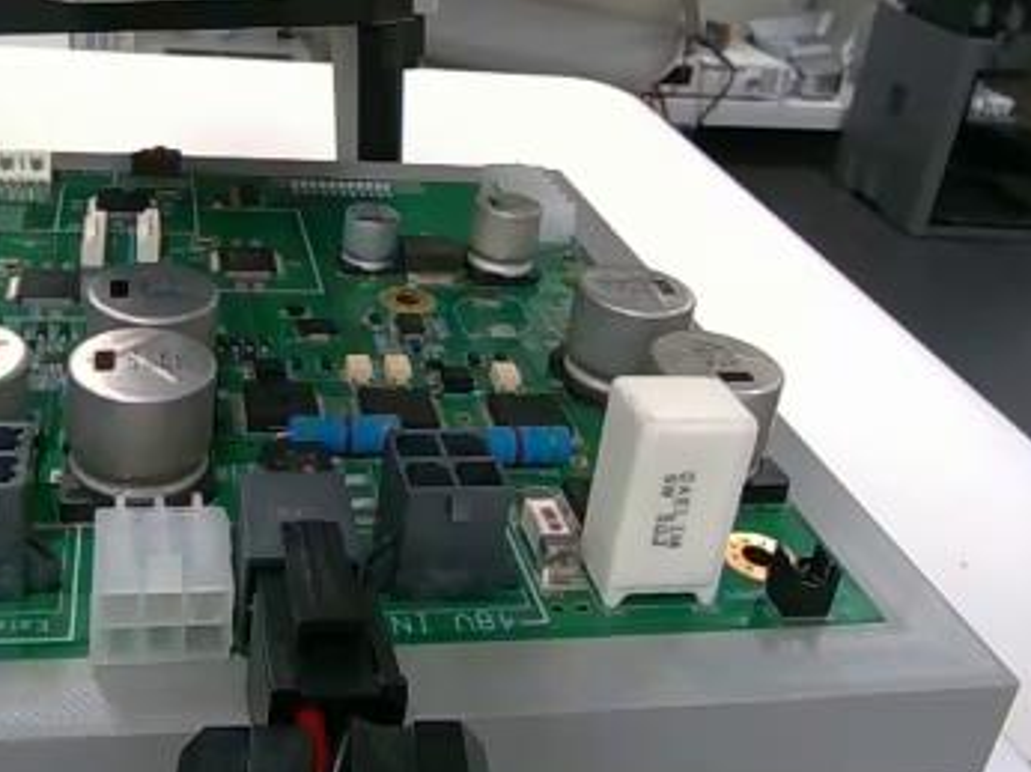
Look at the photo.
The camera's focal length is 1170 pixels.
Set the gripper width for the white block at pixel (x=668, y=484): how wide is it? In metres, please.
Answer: Something like 0.015 m.
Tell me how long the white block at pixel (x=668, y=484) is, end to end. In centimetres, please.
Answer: 2.4 cm.
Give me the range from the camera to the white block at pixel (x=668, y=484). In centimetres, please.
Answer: 12.3 cm from the camera.
